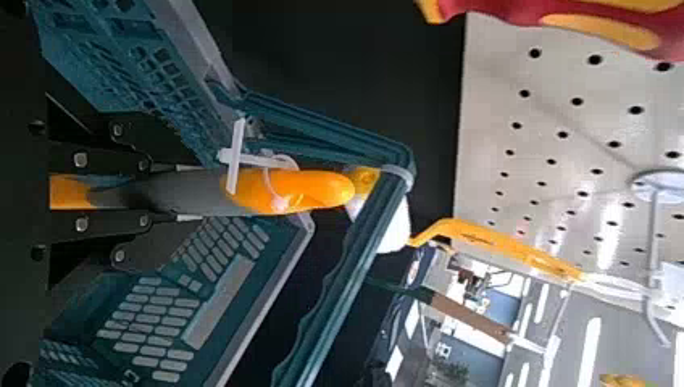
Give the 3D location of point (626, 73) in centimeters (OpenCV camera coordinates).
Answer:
(14.7, -6.5, 18.1)

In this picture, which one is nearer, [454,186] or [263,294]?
[263,294]

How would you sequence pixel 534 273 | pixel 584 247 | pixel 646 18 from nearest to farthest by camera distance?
pixel 646 18 < pixel 584 247 < pixel 534 273

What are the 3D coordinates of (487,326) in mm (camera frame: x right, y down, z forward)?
(151, 136, 365)

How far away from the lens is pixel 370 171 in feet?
0.71

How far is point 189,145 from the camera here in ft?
0.98

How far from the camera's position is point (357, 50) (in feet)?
0.90

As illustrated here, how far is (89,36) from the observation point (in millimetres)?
220

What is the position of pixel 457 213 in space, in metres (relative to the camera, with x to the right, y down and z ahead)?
(0.121, 0.017, 0.375)

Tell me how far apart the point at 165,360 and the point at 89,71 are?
24.1 cm

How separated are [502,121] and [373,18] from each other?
0.12 metres

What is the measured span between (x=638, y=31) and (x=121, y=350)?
393 mm

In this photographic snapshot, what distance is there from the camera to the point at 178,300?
0.32 meters

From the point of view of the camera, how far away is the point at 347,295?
14.2 cm

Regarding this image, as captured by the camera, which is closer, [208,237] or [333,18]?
[333,18]

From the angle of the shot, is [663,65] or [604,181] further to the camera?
[604,181]

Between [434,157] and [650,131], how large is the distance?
16.8 cm

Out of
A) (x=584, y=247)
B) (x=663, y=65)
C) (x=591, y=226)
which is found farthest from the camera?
(x=584, y=247)

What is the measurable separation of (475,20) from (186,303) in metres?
0.32

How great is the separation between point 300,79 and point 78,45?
17.3 centimetres

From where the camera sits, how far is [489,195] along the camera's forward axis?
322 millimetres

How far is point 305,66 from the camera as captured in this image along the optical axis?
0.32 m

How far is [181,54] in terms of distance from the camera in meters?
0.18
